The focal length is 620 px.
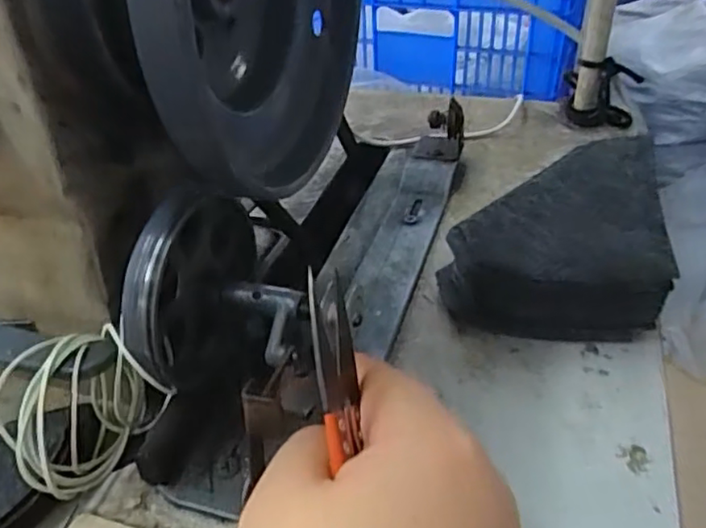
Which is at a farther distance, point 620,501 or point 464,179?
point 464,179

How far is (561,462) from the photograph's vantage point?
0.766ft

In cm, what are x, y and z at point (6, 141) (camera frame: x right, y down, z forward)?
(-11.4, -4.0, 20.3)

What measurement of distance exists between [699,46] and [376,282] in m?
1.41

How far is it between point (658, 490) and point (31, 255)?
0.821ft

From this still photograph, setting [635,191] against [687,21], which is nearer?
[635,191]

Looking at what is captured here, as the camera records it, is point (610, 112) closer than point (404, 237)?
No

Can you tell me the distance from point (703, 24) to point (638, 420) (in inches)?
58.98

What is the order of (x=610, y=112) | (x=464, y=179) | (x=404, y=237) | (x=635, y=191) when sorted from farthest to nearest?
(x=610, y=112) > (x=464, y=179) > (x=404, y=237) > (x=635, y=191)

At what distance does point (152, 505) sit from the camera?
229 millimetres

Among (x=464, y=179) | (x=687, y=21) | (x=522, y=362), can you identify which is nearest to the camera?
(x=522, y=362)

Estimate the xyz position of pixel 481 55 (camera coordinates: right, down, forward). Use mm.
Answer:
(196, -318, 940)

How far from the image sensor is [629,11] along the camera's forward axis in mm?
1725

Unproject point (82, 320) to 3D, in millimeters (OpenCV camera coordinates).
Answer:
(-109, 23, 248)

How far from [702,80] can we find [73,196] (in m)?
1.47

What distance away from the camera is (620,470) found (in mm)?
230

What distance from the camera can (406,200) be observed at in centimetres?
38.5

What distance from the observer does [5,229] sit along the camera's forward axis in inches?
9.26

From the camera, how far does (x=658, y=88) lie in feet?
4.50

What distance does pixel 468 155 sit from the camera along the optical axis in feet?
1.40

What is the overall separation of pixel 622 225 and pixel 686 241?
125.3cm

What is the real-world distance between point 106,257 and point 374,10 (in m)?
0.81

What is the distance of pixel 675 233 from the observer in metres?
1.41
